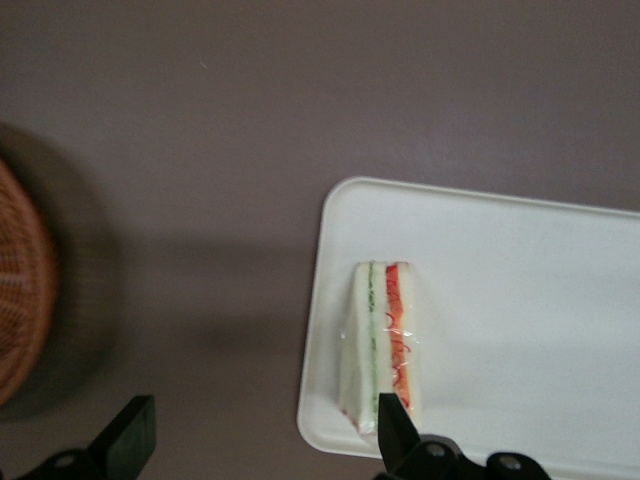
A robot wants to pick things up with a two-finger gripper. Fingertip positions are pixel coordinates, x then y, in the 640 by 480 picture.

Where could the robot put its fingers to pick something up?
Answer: [[332, 361], [440, 364]]

